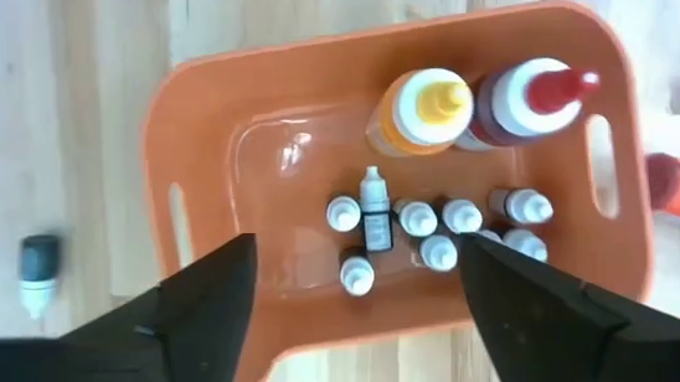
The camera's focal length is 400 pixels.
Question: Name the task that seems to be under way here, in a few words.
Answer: Sorting small bottles into a tray.

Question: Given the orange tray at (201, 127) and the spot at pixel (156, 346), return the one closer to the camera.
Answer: the spot at pixel (156, 346)

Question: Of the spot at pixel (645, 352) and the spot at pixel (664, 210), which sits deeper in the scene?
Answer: the spot at pixel (664, 210)

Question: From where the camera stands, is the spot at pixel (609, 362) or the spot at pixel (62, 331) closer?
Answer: the spot at pixel (609, 362)

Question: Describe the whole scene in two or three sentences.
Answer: An orange tray with handle slots sits on a pale wood-grain surface, holding a group of small white-capped bottles and two larger bottles, one with a yellow tip and one with a red tip. Another small bottle with dark contents lies outside the tray on the left. The dark gripper fingers reach in from the bottom of the view.

